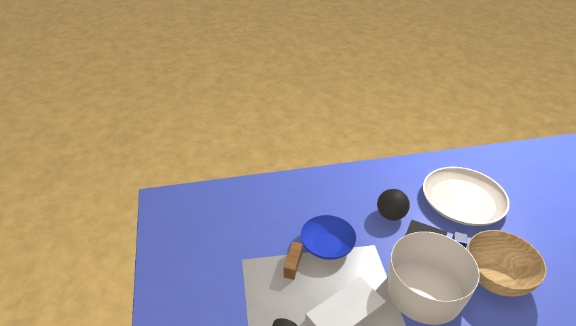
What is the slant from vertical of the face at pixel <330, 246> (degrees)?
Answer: 90
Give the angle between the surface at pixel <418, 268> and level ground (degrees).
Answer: 0
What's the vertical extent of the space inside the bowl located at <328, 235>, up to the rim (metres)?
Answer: 0.029
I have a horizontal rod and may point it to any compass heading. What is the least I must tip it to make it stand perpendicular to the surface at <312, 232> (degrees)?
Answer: 57
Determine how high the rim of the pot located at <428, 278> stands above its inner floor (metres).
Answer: 0.083
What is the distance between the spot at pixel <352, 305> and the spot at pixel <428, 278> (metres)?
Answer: 0.182
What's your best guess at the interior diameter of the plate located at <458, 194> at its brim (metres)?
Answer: 0.188
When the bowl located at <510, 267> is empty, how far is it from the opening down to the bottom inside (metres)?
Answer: 0.062
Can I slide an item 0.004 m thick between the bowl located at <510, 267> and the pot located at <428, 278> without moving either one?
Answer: Yes.
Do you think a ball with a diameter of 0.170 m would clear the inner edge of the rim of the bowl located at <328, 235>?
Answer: No.
